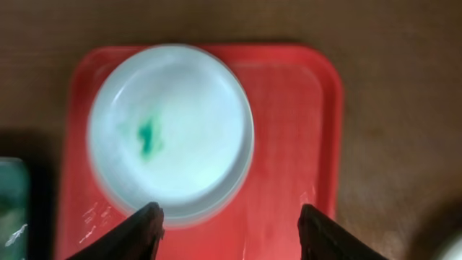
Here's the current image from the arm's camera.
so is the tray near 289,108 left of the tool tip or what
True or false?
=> False
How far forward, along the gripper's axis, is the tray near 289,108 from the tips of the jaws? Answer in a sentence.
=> The fingertips would come level with the tray near 289,108 after a forward move of 15.9 cm.
